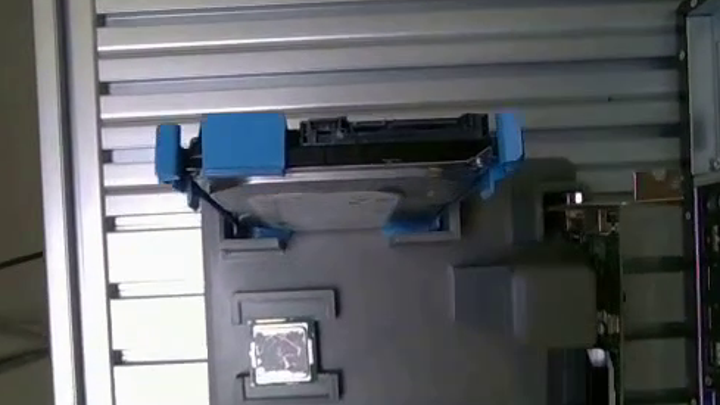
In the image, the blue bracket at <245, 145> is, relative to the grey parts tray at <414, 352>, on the left.
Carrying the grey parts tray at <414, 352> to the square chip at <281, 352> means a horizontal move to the left in the frame.
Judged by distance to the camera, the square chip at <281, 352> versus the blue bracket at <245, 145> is farther.
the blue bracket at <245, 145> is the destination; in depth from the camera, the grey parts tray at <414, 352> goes closer
